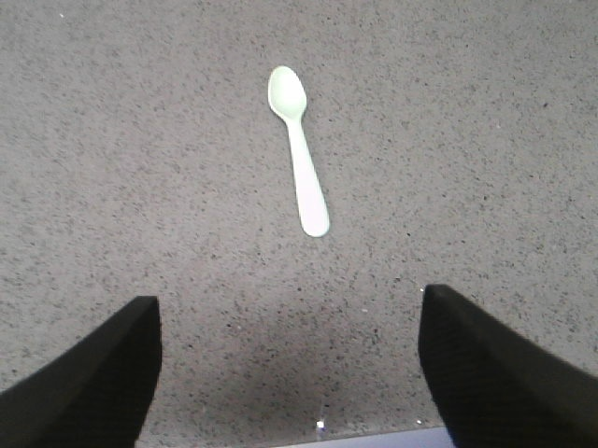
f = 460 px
**Question:** Quick one: in the hand's frame, is the spoon up or down from the tool line, and how far, in metres? No need to be exact. Tell me briefly.
**Answer:** 0.01 m up.

**Question:** How far forward is the spoon, measured from the fingertips along where the gripper points, in metres? No need to be exact. Answer in a sentence.
**Answer:** It's 0.30 m.

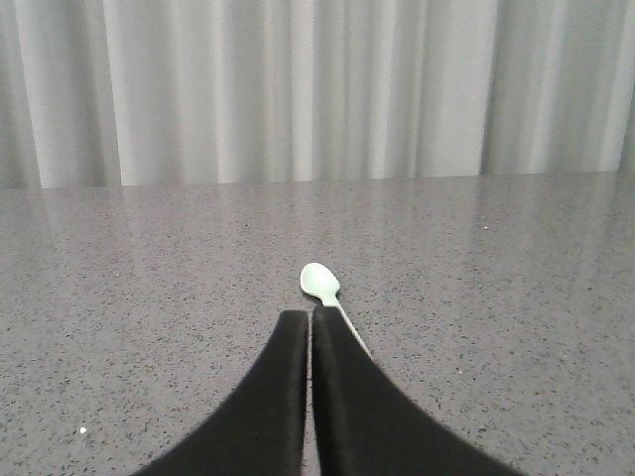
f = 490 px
**Question:** How far forward is the spoon, measured from the fingertips along where the gripper points, in metres? No need to be exact. Answer in a sentence.
**Answer:** It's 0.26 m.

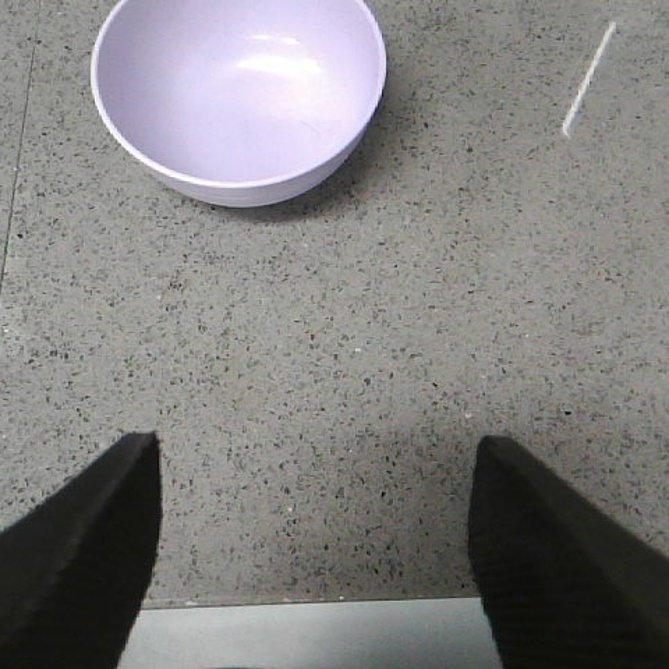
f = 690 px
**Question:** How far forward is the bowl, measured from the fingertips along where the gripper points, in metres? No need to be exact. Answer in a sentence.
**Answer:** It's 0.28 m.

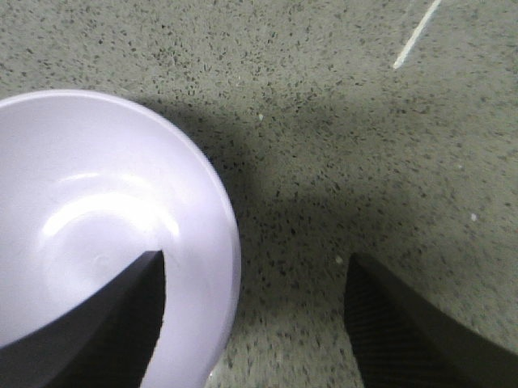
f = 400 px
**Question:** How far forward is the bowl, measured from the fingertips along where the gripper points, in metres? No need to be exact. Answer in a sentence.
**Answer:** It's 0.08 m.

